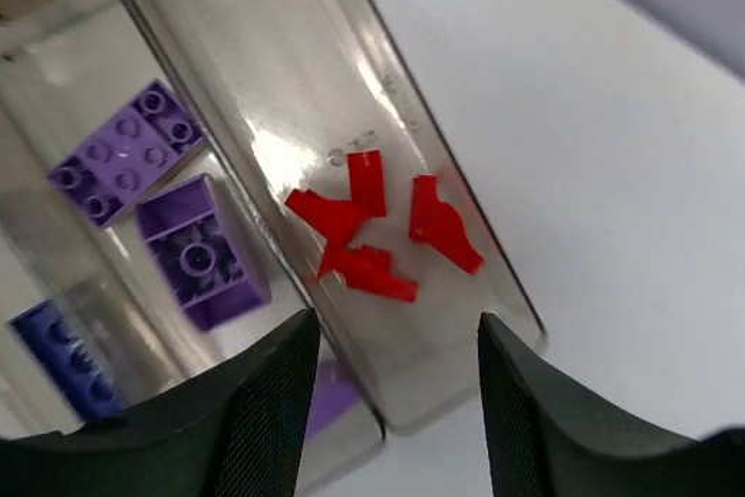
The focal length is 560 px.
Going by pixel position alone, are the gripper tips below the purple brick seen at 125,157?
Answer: Yes.
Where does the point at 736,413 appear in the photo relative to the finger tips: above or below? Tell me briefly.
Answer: The point at 736,413 appears below the finger tips in the photo.
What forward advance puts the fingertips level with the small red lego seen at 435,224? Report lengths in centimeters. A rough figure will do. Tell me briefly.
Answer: About 10 cm, forward only.
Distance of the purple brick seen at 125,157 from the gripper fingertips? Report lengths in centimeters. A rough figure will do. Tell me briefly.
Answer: 16 cm in a straight line.
